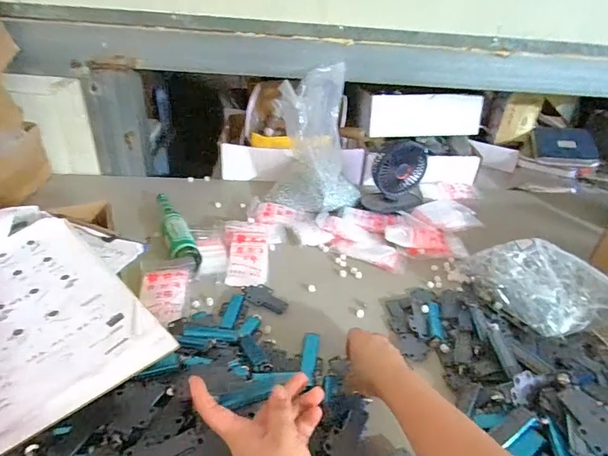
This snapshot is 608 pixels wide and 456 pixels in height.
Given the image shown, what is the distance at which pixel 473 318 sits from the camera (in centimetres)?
64.1

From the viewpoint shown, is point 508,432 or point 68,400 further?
point 508,432

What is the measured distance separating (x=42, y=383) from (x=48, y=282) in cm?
15.1

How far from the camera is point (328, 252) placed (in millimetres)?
793

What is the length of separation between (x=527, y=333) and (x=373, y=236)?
0.31 meters

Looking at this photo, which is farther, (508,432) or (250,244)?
(250,244)

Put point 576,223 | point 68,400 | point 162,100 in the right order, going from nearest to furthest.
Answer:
point 68,400 → point 576,223 → point 162,100

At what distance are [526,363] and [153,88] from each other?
4.071ft

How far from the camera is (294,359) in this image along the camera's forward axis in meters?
0.58

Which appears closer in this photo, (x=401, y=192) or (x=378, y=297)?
(x=378, y=297)

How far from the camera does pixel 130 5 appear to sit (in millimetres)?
830

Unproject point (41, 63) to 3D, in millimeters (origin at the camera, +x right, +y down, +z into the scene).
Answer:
(-542, -341, 850)

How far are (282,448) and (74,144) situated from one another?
88.8 centimetres

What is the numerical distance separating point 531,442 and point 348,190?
574mm

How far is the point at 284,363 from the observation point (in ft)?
1.78

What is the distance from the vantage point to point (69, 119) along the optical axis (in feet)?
3.02

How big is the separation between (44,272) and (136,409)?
215 millimetres

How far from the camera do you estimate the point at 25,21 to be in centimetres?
80.1

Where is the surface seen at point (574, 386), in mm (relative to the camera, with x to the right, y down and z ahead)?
(333, 195, 507)

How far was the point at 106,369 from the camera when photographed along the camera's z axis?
413 millimetres

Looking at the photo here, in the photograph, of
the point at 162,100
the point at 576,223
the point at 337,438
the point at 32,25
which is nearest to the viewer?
the point at 337,438

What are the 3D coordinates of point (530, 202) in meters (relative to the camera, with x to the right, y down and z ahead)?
(0.573, -0.065, 1.041)

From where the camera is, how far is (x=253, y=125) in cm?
106.9
